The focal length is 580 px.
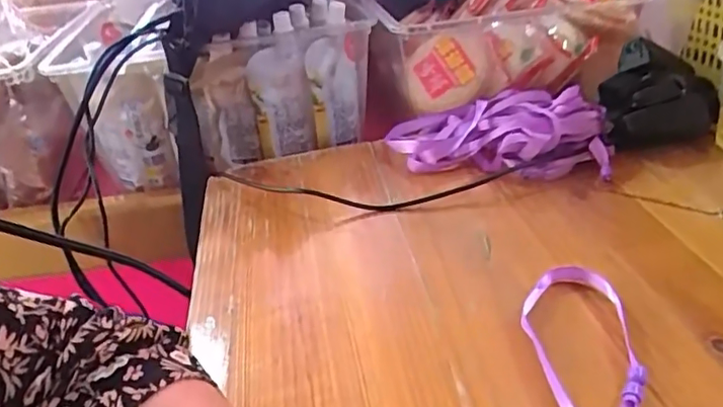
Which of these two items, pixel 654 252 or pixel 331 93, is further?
pixel 331 93

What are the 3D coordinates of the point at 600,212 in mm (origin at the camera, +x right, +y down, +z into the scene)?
(166, 6, 400)

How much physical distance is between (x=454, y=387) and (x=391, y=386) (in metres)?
0.030

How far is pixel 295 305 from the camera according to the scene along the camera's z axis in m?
0.342

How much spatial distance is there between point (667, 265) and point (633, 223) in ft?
0.151

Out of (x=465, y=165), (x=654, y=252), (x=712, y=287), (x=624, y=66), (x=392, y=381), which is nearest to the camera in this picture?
(x=392, y=381)

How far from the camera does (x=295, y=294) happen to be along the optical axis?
351 mm

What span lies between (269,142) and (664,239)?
1.186 feet

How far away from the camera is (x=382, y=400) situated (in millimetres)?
274

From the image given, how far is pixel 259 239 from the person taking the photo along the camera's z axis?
1.384 feet

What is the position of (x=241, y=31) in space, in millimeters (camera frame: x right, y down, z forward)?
(-106, -151, 509)

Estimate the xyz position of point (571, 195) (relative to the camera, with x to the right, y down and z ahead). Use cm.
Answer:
(15.4, -0.6, 42.3)

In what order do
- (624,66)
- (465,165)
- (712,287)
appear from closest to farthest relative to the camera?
1. (712,287)
2. (465,165)
3. (624,66)

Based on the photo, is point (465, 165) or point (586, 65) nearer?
point (465, 165)

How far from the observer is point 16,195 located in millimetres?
549

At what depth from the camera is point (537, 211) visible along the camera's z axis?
1.379ft

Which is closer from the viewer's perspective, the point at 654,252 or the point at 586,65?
the point at 654,252

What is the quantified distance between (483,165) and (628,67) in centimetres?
18.1

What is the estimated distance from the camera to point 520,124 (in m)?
0.458

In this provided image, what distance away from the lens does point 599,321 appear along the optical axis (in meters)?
0.304

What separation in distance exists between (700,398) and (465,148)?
0.262 m

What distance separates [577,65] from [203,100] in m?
0.361

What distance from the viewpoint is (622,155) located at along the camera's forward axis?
0.470 m
